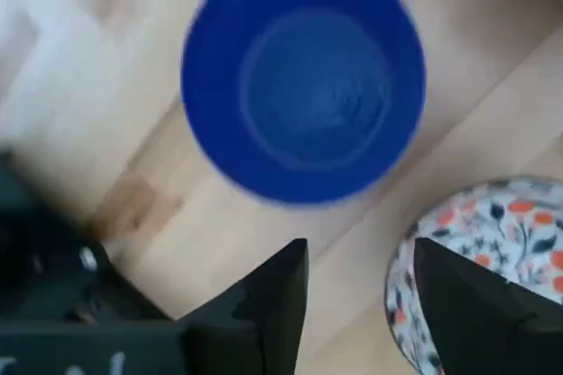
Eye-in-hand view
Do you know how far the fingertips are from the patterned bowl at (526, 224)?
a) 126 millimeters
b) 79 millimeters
b
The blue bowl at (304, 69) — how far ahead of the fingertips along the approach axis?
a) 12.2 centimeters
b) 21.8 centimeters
a
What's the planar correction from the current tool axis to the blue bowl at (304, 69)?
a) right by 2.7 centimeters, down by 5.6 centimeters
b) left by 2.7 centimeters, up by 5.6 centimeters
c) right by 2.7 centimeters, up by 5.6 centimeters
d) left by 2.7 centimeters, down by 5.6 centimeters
b
